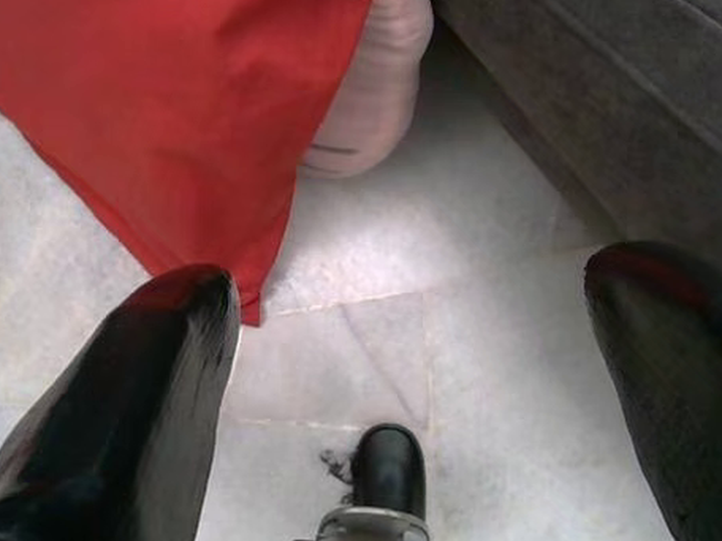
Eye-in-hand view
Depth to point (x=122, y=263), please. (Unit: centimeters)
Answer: 67.8 centimeters
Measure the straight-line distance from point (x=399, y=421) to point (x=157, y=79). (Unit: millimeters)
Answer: 417 millimeters
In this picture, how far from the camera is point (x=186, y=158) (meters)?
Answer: 0.419 meters
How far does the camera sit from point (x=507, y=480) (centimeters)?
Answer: 63.7 centimeters
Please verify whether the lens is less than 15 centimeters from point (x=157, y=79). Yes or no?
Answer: no
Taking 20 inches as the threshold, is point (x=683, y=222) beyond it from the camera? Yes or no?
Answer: no
